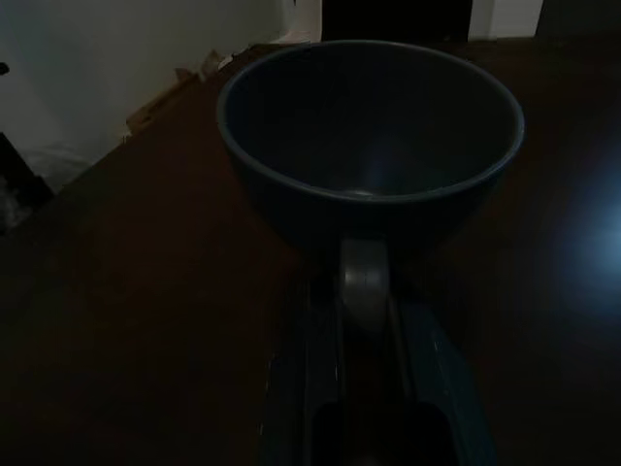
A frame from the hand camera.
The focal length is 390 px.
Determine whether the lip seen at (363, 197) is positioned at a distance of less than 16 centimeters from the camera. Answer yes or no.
yes
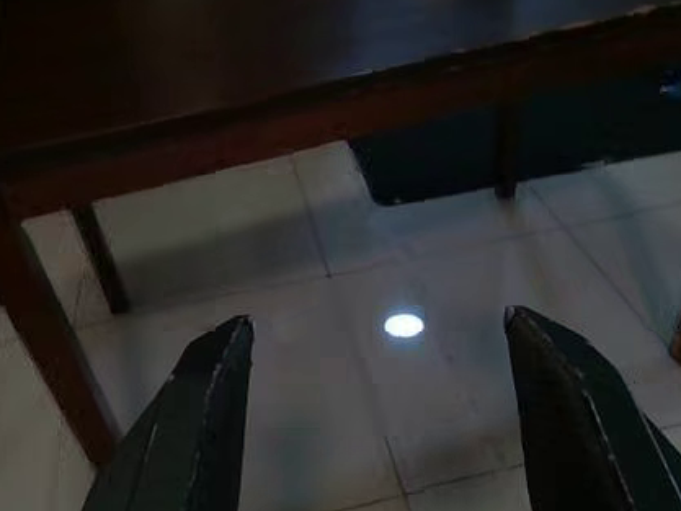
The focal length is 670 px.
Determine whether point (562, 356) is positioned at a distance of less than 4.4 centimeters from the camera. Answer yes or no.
no
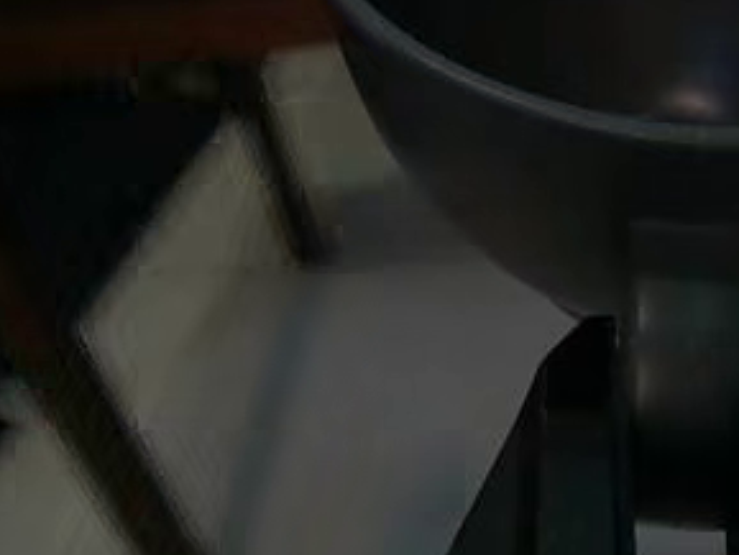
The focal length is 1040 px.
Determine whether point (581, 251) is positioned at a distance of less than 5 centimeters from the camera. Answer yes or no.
no
